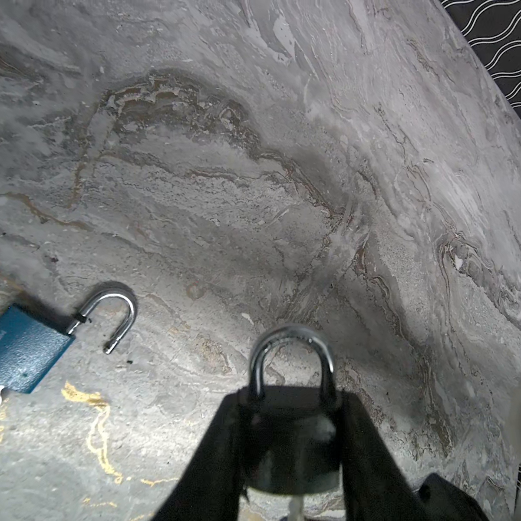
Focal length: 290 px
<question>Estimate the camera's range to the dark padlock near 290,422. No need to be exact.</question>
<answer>The dark padlock near 290,422 sits about 79 mm away.</answer>
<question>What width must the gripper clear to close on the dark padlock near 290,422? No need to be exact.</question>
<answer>Roughly 28 mm.</answer>
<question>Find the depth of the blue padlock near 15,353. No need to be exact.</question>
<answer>Looks like 163 mm.</answer>
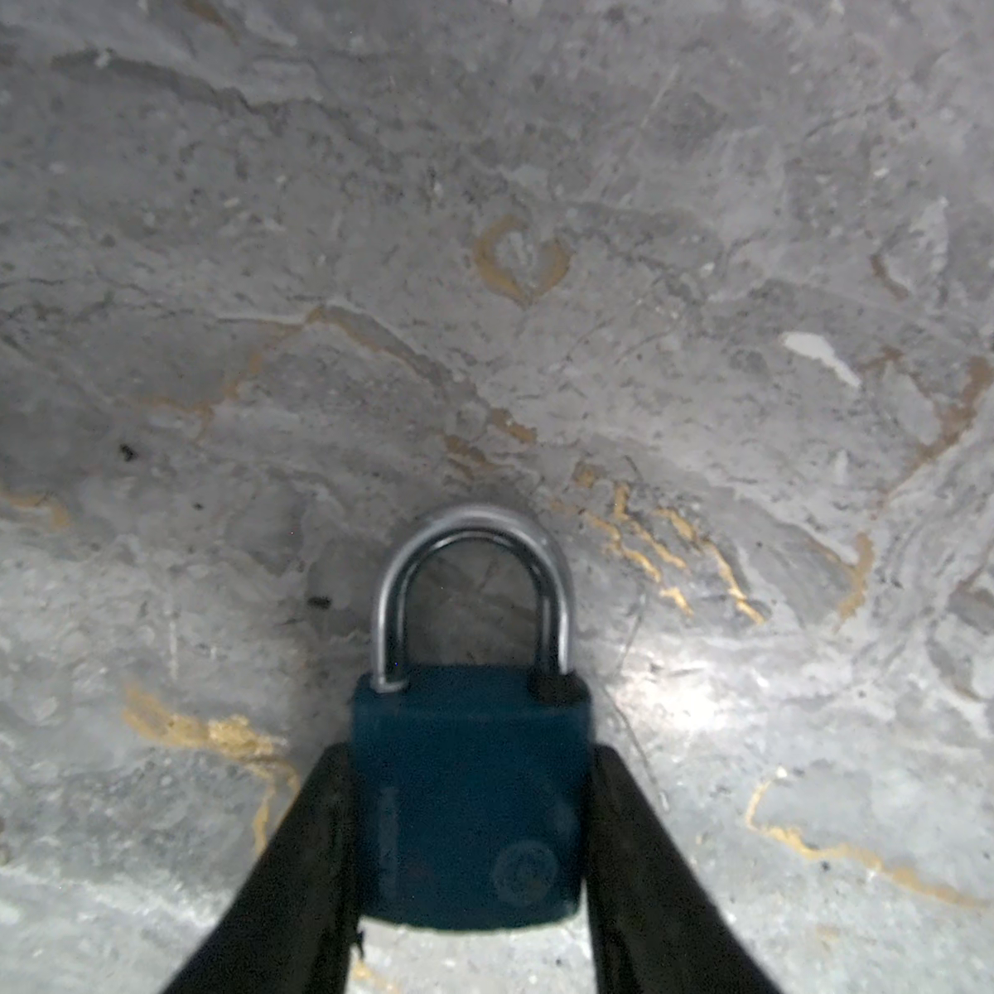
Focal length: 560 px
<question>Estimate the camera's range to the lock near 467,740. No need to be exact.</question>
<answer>The lock near 467,740 sits about 83 mm away.</answer>
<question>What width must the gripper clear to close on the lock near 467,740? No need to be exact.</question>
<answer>Roughly 36 mm.</answer>
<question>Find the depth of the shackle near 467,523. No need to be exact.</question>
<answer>Looks like 87 mm.</answer>
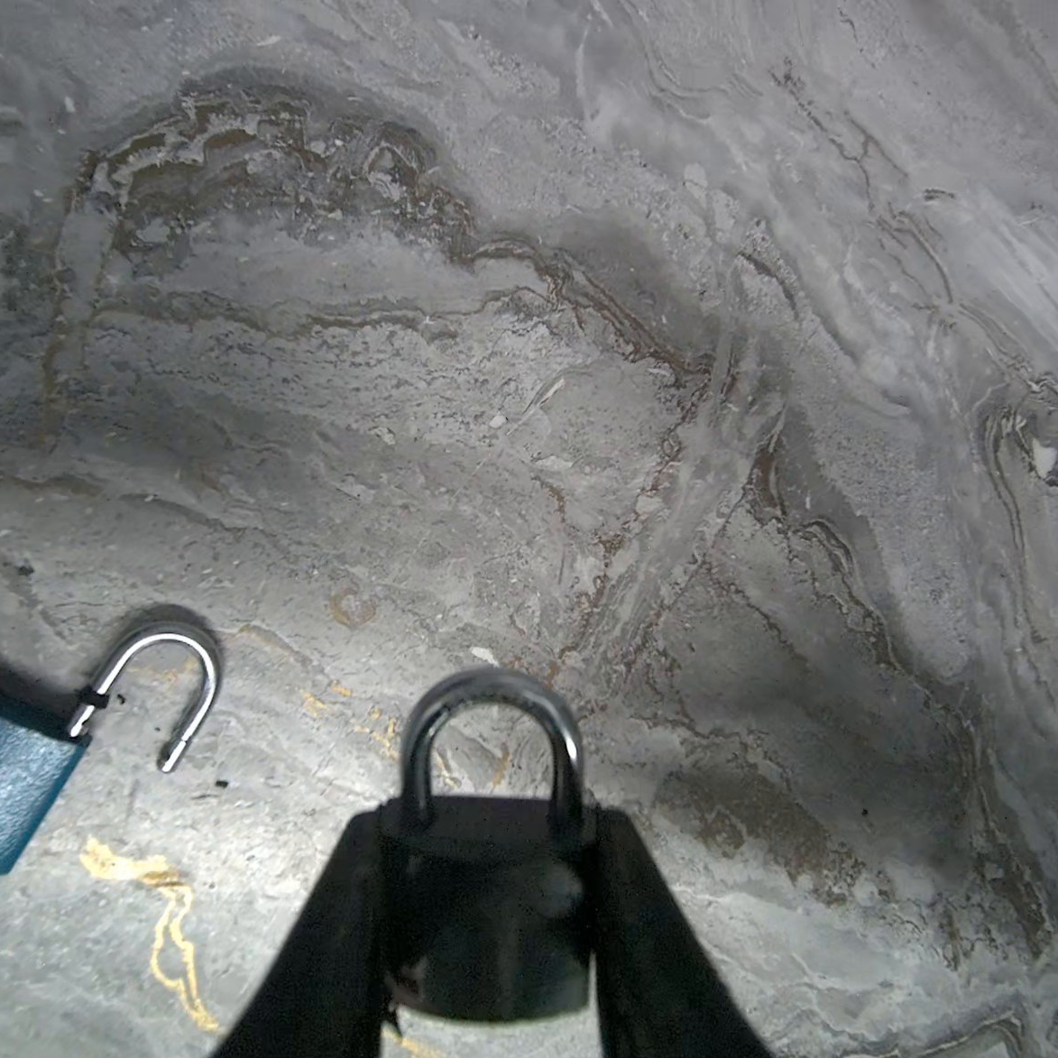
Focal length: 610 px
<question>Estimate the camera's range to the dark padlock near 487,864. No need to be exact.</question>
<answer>The dark padlock near 487,864 sits about 80 mm away.</answer>
